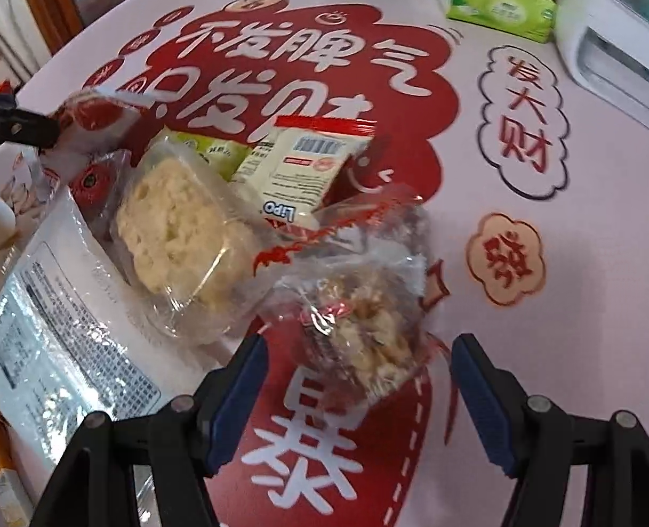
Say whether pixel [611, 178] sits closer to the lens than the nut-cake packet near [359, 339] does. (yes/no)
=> No
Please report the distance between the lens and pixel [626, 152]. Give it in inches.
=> 7.5 inches
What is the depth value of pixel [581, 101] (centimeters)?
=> 21.6 centimeters
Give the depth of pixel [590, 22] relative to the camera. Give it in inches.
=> 6.2 inches
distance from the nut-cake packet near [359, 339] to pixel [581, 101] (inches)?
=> 12.5 inches
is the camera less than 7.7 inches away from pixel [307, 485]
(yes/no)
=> Yes
